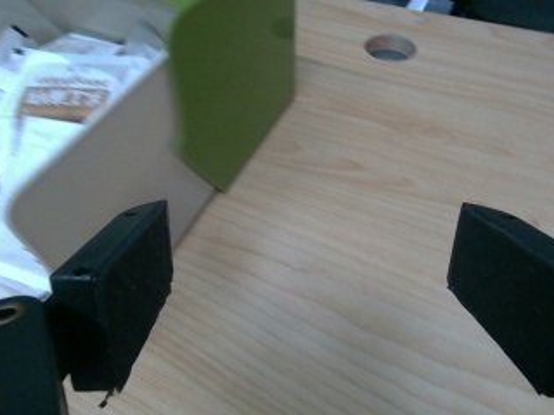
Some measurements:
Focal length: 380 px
Say how much deeper the box at pixel 101,165 sits than pixel 539,244. In mm, please. 76
Say how much deeper the green lid at pixel 231,78 sits than the packet at pixel 71,87. In mm, please. 30
Say how much deeper pixel 89,201 sits than pixel 509,320. In mm, please. 73
Say how much deeper pixel 390,300 sits than pixel 141,322. In mm, please. 135
depth of pixel 241,153
In mm, please. 267
From this vantage point, how far off is pixel 426,358 (mm)? 195
Find the real distance, not the image one, between the green lid at pixel 231,78 and pixel 241,153. In mm, please. 60
